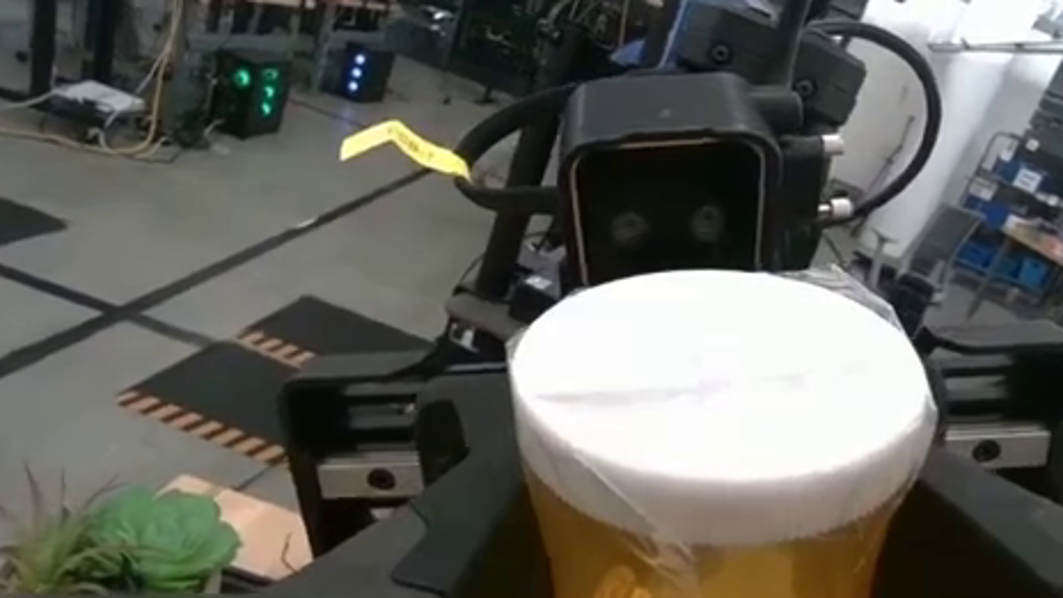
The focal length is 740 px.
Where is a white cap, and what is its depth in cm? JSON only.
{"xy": [725, 404], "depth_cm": 7.4}
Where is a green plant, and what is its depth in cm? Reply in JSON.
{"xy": [163, 539], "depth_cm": 48.1}
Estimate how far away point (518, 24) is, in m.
5.150
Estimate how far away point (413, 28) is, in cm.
528.3
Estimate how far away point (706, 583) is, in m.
0.071
